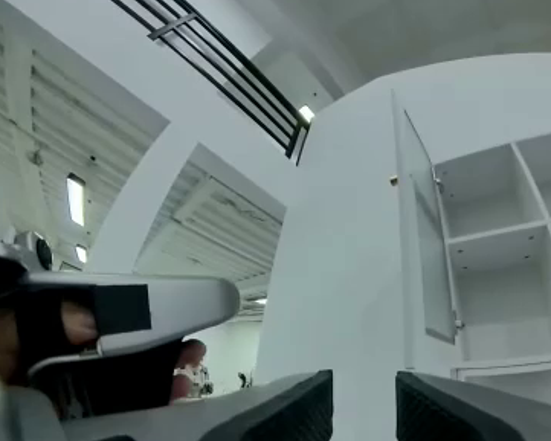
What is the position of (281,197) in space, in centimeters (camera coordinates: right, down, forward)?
(4.5, -17.9, 187.2)

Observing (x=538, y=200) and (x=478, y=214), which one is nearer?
(x=538, y=200)

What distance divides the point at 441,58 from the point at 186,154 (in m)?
4.642

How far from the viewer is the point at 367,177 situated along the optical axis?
51.72 inches

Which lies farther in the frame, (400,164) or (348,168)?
(348,168)

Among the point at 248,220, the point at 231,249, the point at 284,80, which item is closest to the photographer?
the point at 248,220

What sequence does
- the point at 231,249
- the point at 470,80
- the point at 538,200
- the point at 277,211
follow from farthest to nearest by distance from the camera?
the point at 231,249
the point at 277,211
the point at 470,80
the point at 538,200

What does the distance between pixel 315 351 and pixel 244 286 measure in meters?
3.761

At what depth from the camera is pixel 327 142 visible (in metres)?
1.996

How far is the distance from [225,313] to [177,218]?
273.3cm

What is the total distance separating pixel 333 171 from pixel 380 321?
1.149 meters

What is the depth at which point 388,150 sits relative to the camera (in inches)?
51.47

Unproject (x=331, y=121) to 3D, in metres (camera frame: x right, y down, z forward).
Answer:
(0.500, -0.988, 2.213)

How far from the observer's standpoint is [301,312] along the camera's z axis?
1.136 metres

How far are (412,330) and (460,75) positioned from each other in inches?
74.98

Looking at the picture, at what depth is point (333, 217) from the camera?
1353 millimetres

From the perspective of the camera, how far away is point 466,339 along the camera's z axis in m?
0.471

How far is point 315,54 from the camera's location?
324.4 centimetres

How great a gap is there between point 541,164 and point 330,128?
6.003ft

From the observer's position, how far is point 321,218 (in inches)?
56.43

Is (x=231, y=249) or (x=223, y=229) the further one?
(x=231, y=249)

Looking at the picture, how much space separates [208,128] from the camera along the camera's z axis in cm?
161.3

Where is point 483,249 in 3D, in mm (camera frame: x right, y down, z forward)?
(545, 58, 449)
